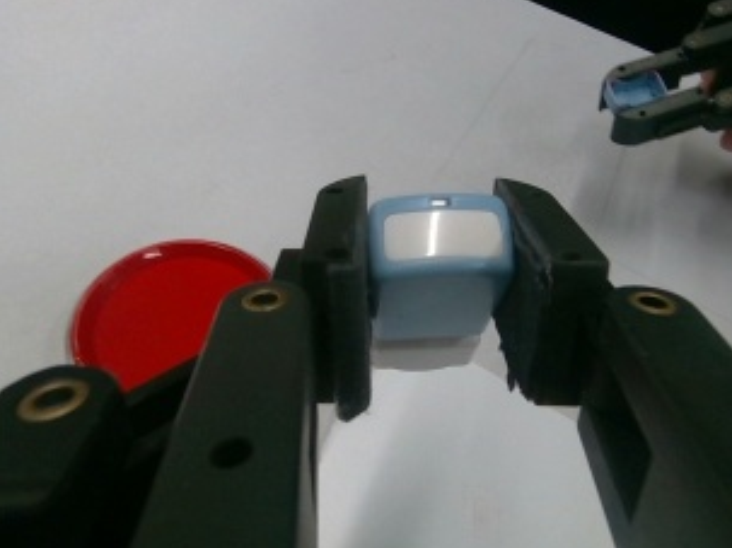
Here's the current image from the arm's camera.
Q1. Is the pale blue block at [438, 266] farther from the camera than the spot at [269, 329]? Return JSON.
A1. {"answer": true}

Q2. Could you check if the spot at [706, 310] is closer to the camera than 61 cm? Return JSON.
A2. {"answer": true}

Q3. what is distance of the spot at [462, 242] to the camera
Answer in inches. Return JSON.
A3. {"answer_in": 3.7}

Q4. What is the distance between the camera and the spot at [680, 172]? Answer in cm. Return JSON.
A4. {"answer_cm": 33.0}

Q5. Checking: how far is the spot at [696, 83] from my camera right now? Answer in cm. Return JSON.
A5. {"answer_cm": 39.3}

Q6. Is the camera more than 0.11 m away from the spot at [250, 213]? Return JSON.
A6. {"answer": true}

